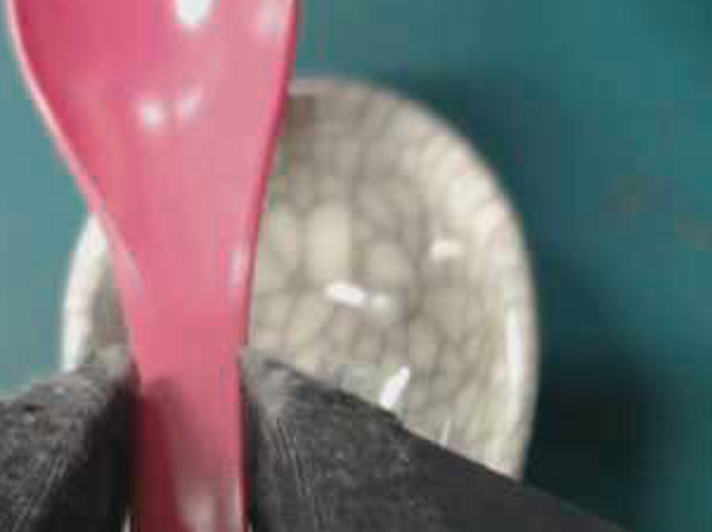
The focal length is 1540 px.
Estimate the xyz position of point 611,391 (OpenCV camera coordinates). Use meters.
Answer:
(0.036, 0.018, 0.219)

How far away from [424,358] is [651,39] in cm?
6.9

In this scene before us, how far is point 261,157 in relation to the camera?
0.570 feet

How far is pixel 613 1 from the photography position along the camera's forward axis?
0.799 ft

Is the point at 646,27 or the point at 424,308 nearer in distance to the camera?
the point at 424,308

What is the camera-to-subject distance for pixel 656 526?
8.32 inches

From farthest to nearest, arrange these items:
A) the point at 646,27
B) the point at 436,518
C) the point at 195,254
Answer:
the point at 646,27 > the point at 195,254 > the point at 436,518

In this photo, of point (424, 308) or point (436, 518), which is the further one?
point (424, 308)

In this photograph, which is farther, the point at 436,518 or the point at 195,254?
the point at 195,254

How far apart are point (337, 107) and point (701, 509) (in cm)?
7.3

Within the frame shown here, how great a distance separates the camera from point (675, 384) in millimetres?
219

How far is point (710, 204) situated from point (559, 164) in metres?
0.022

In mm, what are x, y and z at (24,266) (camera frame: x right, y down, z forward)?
(-51, 0, 233)

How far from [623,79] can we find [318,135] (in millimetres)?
55

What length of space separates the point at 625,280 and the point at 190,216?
79 millimetres

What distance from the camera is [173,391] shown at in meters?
0.163

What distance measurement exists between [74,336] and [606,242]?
7.9 cm

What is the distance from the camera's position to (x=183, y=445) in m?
0.160

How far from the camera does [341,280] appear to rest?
20.8cm

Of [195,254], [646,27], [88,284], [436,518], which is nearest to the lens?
[436,518]

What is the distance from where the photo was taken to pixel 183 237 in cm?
17.1

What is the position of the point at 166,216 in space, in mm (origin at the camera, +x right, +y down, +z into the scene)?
(-21, -6, 172)

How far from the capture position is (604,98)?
0.778ft
